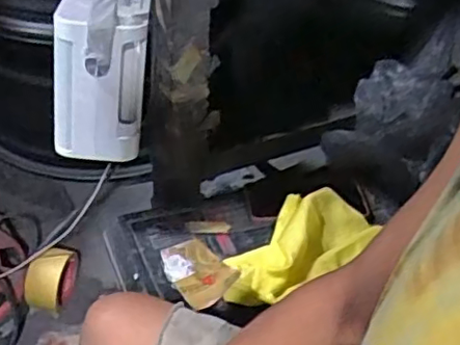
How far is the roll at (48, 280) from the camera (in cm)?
95.2
